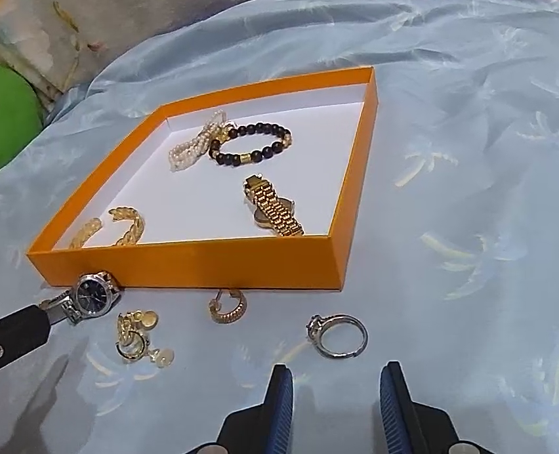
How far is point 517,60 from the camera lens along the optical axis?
0.991 ft

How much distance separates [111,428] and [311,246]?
0.118 metres

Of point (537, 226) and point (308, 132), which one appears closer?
point (537, 226)

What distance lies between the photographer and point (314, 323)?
161mm

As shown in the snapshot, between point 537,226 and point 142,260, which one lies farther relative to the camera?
point 142,260

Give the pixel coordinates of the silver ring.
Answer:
(340, 338)

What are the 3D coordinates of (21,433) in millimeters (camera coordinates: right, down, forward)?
(-139, 99, 160)

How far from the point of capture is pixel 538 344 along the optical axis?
125mm

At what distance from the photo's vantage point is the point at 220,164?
30.4 centimetres

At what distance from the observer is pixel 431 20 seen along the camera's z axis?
37.6 centimetres

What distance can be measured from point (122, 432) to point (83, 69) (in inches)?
25.28

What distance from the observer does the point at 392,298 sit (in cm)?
16.5

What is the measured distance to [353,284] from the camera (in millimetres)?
177

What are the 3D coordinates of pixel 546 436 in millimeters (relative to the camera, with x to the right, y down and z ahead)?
(86, 67, 98)

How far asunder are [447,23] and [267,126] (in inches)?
9.28

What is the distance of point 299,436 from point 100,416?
0.095 meters

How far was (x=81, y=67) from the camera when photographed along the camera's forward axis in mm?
603

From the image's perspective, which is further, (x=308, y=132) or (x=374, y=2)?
(x=374, y=2)
